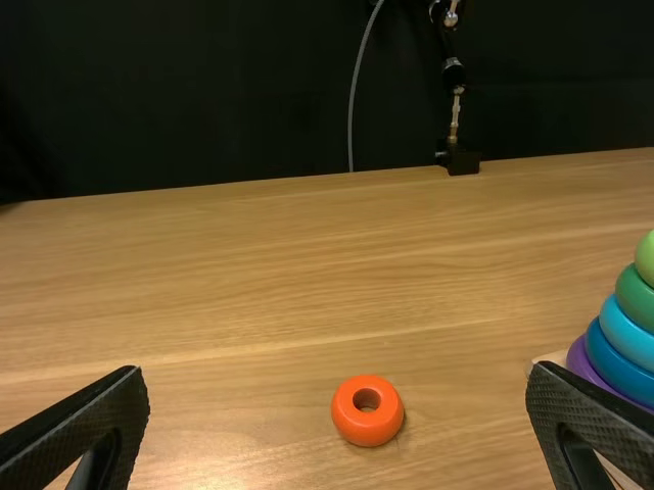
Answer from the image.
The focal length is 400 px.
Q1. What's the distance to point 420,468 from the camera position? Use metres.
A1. Approximately 0.221 m.

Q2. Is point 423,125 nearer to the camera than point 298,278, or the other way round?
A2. Point 298,278 is nearer.

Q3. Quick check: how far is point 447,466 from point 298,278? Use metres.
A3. About 0.210 m.

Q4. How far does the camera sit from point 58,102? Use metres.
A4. Approximately 0.622 m.

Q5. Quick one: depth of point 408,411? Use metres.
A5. I'd estimate 0.252 m.

